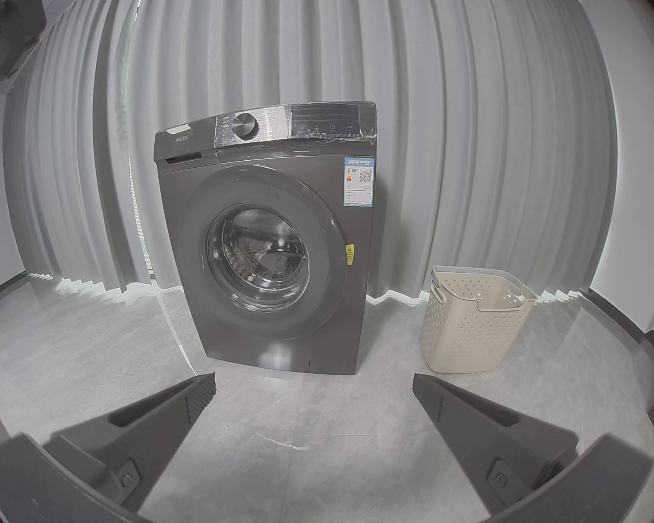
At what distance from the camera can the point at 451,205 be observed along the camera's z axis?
1.01 meters

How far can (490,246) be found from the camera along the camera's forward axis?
1.09m

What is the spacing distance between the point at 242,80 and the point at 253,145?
76.5 centimetres

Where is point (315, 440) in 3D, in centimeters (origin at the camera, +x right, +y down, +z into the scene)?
(-2.3, 51.6, 49.4)

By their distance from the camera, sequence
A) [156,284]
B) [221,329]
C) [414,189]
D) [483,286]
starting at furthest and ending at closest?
[156,284] → [414,189] → [483,286] → [221,329]

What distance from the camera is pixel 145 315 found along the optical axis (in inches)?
37.89

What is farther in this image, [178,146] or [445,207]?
[445,207]

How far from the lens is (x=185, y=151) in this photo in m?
0.43

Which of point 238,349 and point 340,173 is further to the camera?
point 238,349

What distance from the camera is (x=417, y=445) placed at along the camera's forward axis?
0.47 m

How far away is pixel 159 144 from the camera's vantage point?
1.418 feet

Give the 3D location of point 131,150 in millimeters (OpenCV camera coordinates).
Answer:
(-1127, -671, 852)

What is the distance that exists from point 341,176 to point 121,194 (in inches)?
55.98

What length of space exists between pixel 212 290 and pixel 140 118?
120.5cm

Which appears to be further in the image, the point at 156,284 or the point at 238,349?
the point at 156,284

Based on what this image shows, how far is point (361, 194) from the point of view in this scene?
476 millimetres

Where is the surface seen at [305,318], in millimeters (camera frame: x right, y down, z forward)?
(-58, 159, 579)

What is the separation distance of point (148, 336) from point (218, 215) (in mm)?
856

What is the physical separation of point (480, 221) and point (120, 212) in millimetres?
2192

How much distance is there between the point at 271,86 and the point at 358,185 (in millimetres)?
813

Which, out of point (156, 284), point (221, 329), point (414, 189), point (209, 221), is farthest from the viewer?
point (156, 284)

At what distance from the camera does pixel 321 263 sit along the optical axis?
51.0cm

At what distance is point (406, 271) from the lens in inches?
46.56
